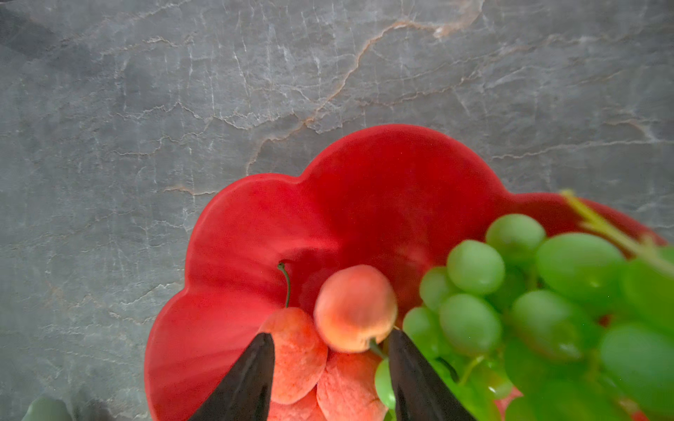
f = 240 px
Q1. What's the camera depth reading for point (491, 383)?
A. 51 millimetres
B. 104 millimetres
A1. B

Q2. Out of point (113, 52) and point (494, 376), which is closer in?
A. point (494, 376)
B. point (113, 52)
A2. A

Q3. Please report how much more distance separates the camera from point (345, 248) than from point (341, 178).
A. 15 millimetres
B. 51 millimetres
C. 22 millimetres
D. 34 millimetres
A3. D

